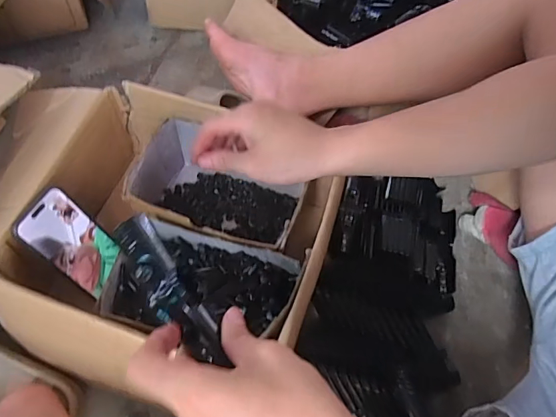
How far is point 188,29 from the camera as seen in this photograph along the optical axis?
863 millimetres

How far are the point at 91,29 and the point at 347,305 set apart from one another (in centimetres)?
70.9

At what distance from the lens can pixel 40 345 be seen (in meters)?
0.467

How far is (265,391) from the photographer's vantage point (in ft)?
0.780

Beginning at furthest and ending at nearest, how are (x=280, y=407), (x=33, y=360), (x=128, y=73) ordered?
(x=128, y=73)
(x=33, y=360)
(x=280, y=407)

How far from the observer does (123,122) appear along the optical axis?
24.41 inches

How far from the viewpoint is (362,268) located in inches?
22.67

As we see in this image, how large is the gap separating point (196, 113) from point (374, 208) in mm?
269

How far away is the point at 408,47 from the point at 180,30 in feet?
1.611

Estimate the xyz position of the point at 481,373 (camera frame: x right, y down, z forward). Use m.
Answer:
(0.246, 0.201, 0.544)

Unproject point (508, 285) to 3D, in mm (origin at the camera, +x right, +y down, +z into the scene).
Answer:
(313, 104, 612)

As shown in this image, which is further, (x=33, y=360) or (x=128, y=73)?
(x=128, y=73)

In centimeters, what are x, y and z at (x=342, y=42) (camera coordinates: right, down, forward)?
(10.4, -27.0, 72.0)

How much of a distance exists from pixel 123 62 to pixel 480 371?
2.471 feet

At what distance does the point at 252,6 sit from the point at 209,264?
1.479ft

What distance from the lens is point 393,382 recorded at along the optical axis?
0.498m

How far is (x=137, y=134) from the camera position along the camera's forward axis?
0.651 metres

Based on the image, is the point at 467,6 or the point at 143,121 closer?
the point at 467,6

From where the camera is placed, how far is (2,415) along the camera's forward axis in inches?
15.72

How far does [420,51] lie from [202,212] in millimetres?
356

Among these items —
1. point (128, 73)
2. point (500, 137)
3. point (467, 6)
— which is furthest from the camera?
point (128, 73)

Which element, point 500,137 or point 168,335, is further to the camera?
point 500,137

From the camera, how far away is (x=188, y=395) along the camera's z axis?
23.5 cm
